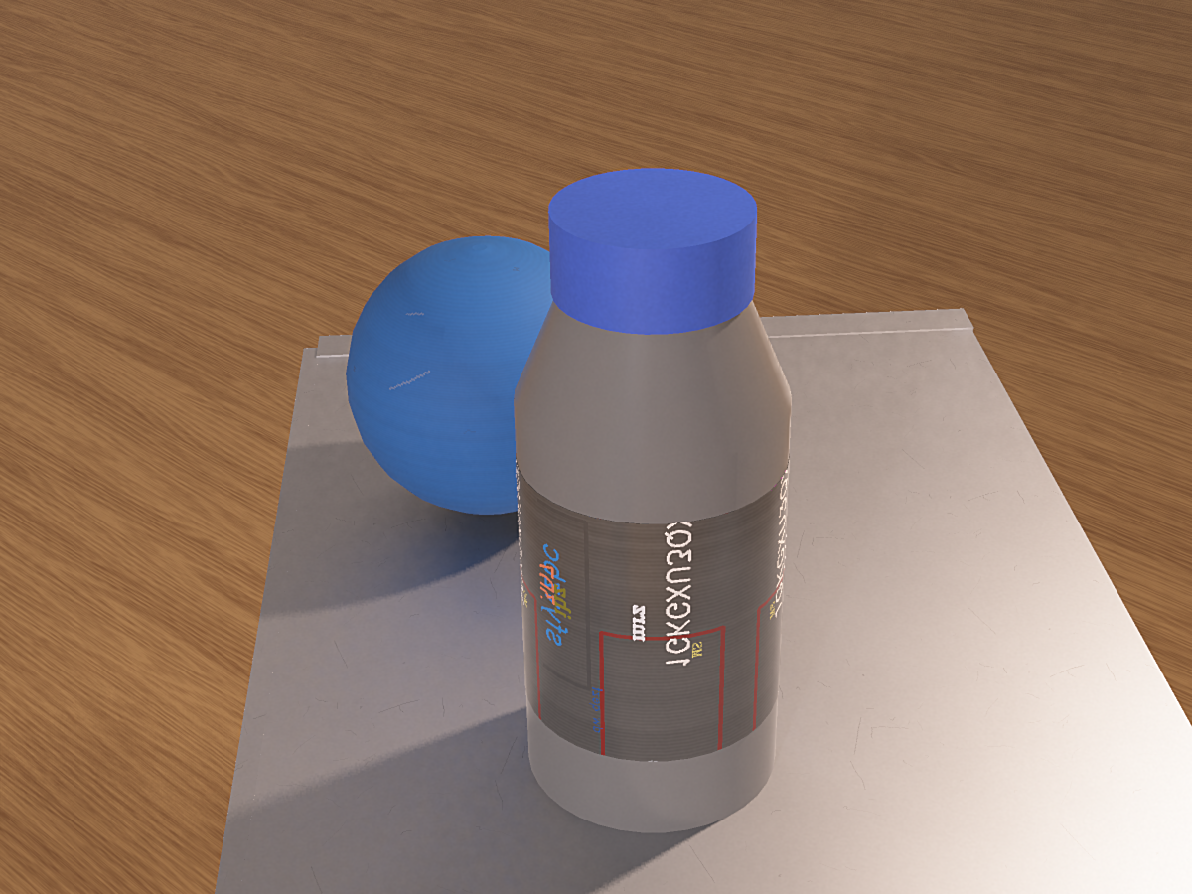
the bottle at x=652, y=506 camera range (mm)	259
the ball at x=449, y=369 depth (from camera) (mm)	339
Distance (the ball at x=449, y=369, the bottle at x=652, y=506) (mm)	91
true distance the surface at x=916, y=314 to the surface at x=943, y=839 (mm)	191
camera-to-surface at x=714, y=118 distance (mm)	2090
